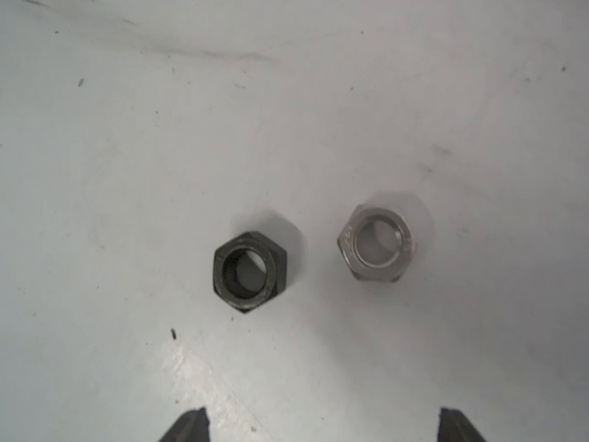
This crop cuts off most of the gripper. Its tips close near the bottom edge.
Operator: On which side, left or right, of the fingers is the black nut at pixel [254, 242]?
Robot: left
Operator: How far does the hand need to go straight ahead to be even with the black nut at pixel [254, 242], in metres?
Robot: 0.051 metres
